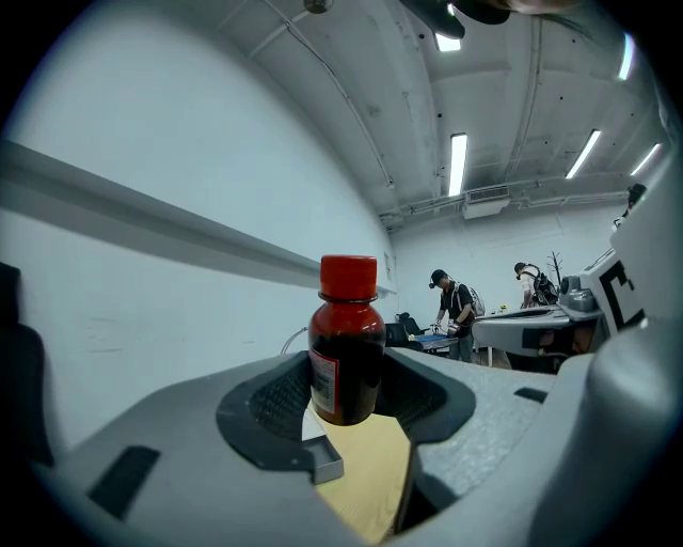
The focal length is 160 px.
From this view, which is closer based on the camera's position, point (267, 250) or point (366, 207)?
point (267, 250)

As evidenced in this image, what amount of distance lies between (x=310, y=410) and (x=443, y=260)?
13.056 ft

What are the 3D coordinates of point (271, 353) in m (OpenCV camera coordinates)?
(-0.420, 0.472, 0.837)

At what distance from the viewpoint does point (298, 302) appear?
1.114m

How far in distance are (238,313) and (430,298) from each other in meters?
3.778

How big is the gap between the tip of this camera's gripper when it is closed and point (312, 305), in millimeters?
1180

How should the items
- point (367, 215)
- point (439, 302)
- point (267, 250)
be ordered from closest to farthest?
point (267, 250) → point (367, 215) → point (439, 302)

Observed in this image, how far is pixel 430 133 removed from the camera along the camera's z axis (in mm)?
1620

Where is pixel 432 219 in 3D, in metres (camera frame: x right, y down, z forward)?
(2.254, -1.337, 3.700)

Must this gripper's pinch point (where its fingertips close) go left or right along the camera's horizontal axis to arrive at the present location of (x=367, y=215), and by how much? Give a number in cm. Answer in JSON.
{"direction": "right", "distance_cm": 38.7}

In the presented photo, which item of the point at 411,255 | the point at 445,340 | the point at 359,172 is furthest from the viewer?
the point at 411,255

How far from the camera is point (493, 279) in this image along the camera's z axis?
285.4 centimetres

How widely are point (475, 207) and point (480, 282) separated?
5.392 ft

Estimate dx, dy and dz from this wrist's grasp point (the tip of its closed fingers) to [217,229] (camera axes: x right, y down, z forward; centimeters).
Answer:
(-55.8, -24.0, 47.5)

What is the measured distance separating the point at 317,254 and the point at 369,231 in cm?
158.5

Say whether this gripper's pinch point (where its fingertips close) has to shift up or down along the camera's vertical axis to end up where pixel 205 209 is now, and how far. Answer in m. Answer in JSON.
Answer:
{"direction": "up", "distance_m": 0.301}

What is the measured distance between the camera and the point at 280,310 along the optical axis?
96.1 cm

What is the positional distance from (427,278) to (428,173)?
89.79 inches

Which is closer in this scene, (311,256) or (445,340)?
(311,256)

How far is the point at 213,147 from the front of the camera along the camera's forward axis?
20.64 inches

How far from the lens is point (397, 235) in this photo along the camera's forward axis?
4.092m

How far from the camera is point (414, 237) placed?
387.0 cm

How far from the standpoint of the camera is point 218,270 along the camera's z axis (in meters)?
0.659

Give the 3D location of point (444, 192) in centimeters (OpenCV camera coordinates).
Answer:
(212.0, -167.5, 289.0)

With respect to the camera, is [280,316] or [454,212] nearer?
[280,316]

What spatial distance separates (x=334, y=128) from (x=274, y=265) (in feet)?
5.901

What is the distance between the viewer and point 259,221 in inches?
29.31
